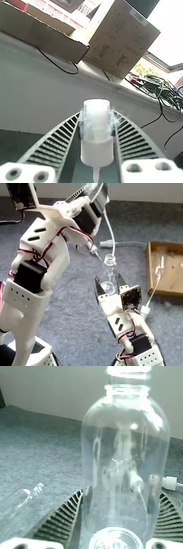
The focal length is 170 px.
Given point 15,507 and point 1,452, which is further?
point 1,452

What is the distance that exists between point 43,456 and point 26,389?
346mm

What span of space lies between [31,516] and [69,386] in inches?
15.78

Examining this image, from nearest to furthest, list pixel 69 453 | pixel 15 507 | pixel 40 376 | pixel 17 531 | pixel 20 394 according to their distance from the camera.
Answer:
pixel 17 531, pixel 15 507, pixel 69 453, pixel 40 376, pixel 20 394

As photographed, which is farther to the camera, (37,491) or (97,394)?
(97,394)

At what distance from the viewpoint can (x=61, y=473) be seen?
34.9 centimetres

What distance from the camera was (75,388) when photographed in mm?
523

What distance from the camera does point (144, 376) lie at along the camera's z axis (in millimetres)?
404

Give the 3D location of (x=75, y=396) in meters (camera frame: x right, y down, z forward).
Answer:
(-0.049, -0.188, 0.538)

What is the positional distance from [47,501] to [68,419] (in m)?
0.364

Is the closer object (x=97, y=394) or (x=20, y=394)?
(x=97, y=394)

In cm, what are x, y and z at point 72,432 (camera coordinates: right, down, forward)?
(-5.5, -7.2, 50.6)

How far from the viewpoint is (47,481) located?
0.331 meters

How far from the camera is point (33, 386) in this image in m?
0.605

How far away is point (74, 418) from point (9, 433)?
19.8cm

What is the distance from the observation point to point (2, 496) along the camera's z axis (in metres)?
0.307

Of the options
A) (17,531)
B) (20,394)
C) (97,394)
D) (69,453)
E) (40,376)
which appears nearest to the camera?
(17,531)

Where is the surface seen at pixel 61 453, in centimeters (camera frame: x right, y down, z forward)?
(-7.1, -0.8, 41.2)

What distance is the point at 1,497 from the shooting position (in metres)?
0.305

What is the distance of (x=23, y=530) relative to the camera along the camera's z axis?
9.74 inches

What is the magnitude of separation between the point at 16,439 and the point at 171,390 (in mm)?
414

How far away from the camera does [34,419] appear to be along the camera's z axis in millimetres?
602

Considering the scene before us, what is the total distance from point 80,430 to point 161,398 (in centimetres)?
23.8
